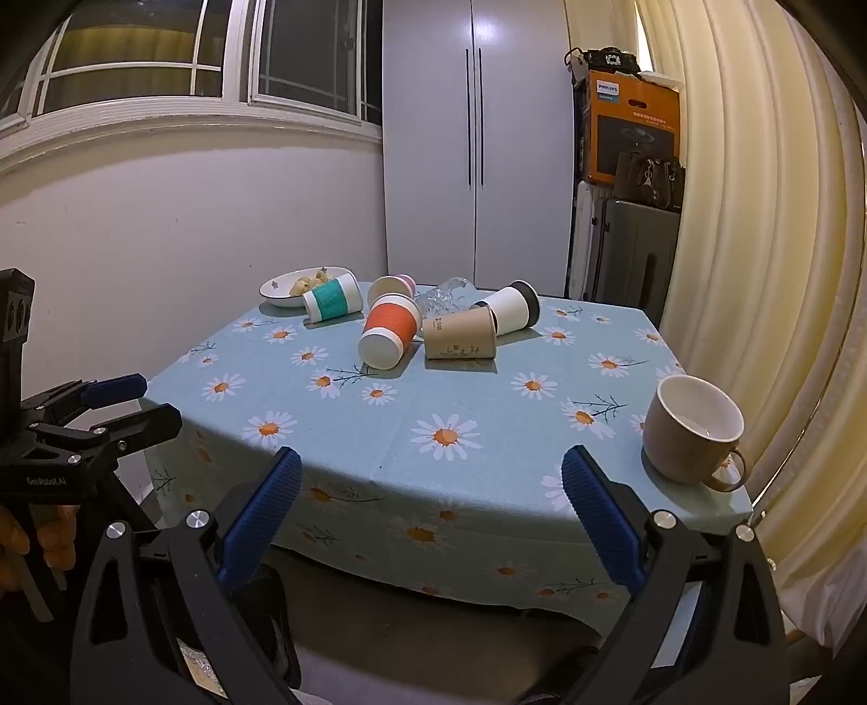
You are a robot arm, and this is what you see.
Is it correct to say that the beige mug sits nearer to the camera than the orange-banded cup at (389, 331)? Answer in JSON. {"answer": "yes"}
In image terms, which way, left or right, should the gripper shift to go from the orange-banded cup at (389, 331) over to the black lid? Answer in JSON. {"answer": "right"}
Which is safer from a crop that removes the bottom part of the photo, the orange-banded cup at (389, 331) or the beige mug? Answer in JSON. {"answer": "the orange-banded cup"}
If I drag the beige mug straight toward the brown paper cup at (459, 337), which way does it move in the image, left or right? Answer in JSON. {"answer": "left"}
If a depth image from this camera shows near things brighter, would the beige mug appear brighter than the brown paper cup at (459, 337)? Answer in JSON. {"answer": "yes"}
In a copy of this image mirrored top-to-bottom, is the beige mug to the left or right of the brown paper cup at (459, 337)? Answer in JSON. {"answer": "right"}
